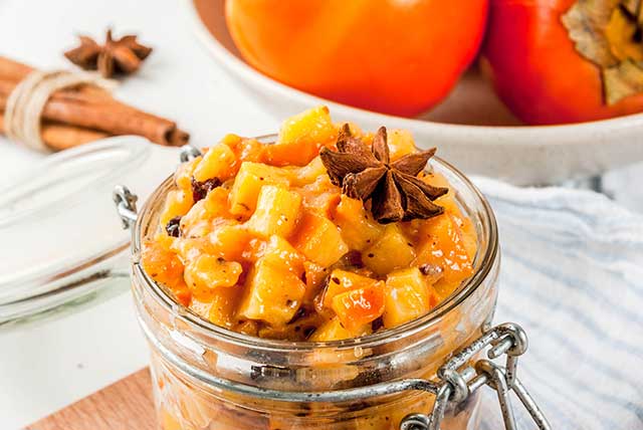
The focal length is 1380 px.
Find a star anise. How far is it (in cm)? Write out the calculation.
Position in the image: (382, 178)
Edges: (323, 148), (441, 211)
Apparent size = √((441 − 323)² + (211 − 148)²) = 134 px
True size ≈ 3.2 cm
Distance = focal length × true size / apparent size = 1380 × 3.2 / 134 = 33.0 cm
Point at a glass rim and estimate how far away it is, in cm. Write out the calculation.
Position in the image: (318, 346)
Edges: (156, 297), (490, 270)
Apparent size = √((490 − 156)² + (297 − 270)²) = 335 px
True size ≈ 7.5 cm
Distance = focal length × true size / apparent size = 1380 × 7.5 / 335 = 30.9 cm
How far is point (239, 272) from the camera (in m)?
0.31
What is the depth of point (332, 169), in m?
0.33
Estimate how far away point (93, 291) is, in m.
0.44
